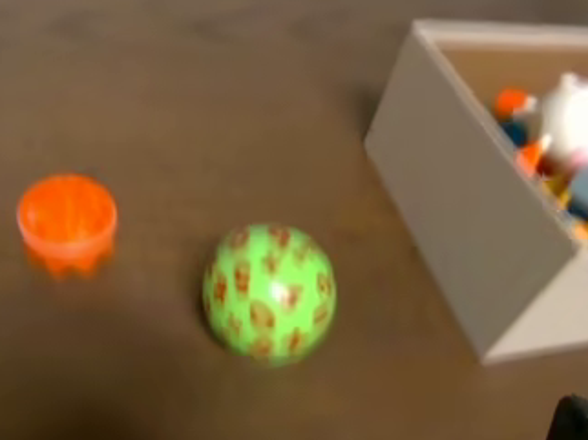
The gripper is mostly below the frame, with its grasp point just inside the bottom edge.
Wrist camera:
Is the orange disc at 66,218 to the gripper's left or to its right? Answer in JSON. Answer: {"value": "left"}
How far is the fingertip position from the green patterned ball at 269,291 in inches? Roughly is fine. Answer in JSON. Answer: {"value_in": 7}
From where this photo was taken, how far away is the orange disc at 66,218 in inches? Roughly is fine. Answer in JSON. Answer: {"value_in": 12}
